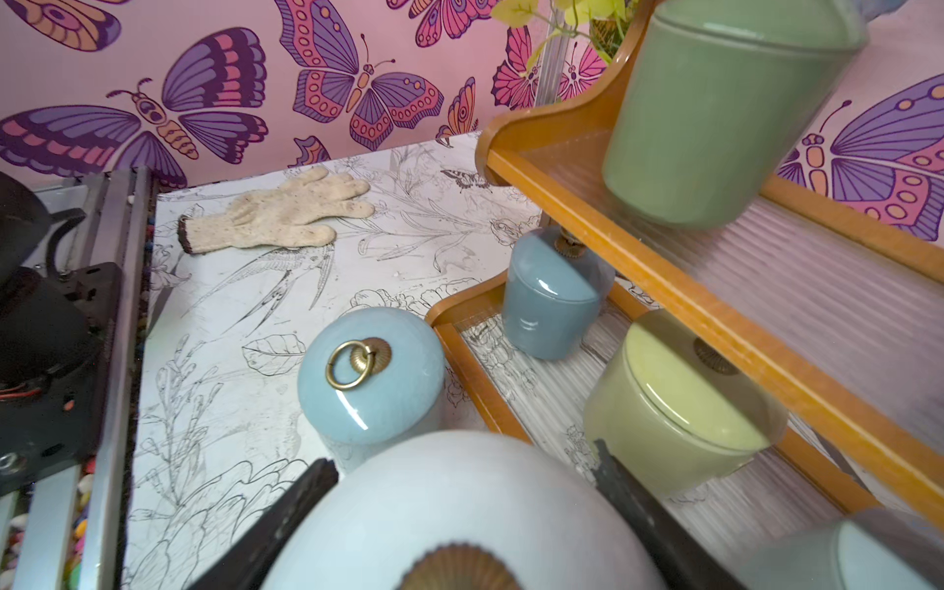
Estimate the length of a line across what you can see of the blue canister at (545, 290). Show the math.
Real span ≈ 7.1 cm
Opposite edges: (509, 268), (593, 321)
Apparent span = √((593 − 509)² + (321 − 268)²) = 99 px
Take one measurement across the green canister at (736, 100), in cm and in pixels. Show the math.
Real span ≈ 7.5 cm
Opposite edges: (645, 36), (794, 142)
Apparent span = √((794 − 645)² + (142 − 36)²) = 183 px
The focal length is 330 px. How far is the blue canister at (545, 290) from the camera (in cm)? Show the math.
Depth = focal length × real span ÷ apparent span = 330 × 7.1 ÷ 99 = 23.7 cm
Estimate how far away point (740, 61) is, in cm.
12.1
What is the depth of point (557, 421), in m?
0.26
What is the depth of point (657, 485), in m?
0.20
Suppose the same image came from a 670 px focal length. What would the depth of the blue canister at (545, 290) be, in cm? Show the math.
Depth = focal length × real span ÷ apparent span = 670 × 7.1 ÷ 99 = 48.1 cm
